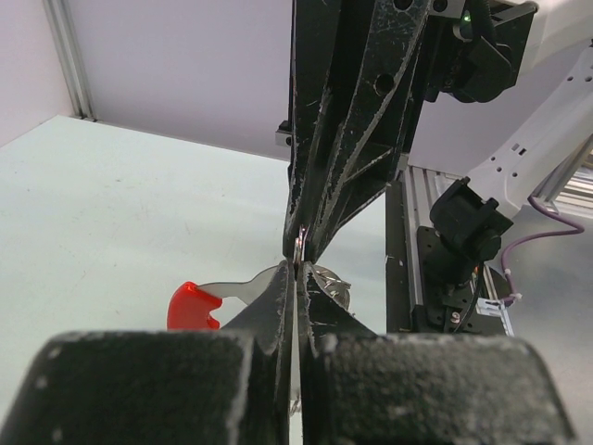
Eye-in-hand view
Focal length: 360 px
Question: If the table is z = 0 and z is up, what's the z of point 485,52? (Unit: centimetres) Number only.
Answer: 32.9

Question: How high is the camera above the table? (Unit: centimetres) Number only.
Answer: 38.4

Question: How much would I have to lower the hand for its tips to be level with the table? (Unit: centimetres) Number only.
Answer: 27.2

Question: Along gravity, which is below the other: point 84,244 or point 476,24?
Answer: point 84,244

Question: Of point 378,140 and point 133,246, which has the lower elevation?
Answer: point 133,246

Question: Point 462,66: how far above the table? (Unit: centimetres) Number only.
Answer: 31.8

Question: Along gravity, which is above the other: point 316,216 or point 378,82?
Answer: point 378,82

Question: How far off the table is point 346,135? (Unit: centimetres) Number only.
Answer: 31.5

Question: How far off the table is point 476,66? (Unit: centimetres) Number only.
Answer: 31.9

